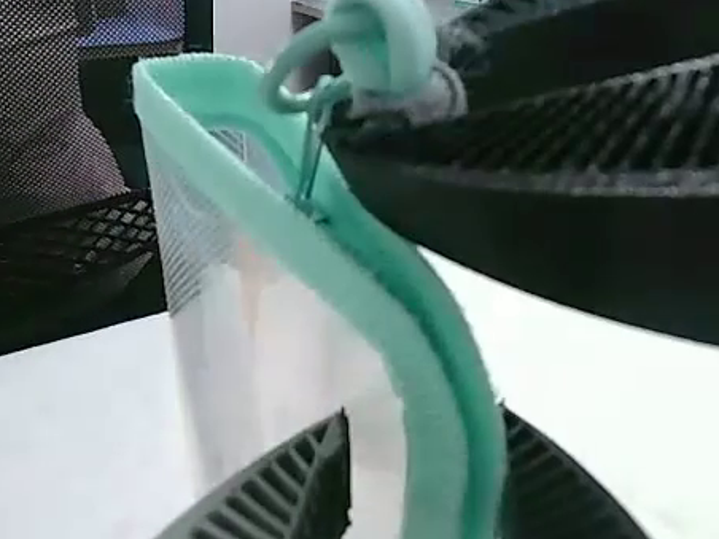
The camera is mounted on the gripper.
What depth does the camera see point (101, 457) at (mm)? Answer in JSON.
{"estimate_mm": 393}
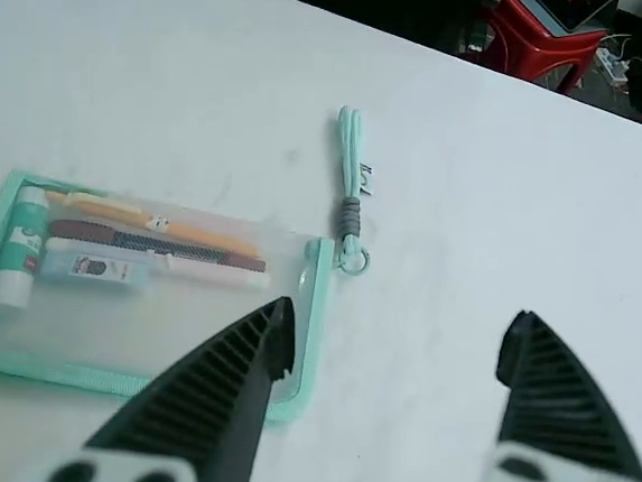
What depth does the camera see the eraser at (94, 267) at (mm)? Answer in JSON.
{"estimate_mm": 329}
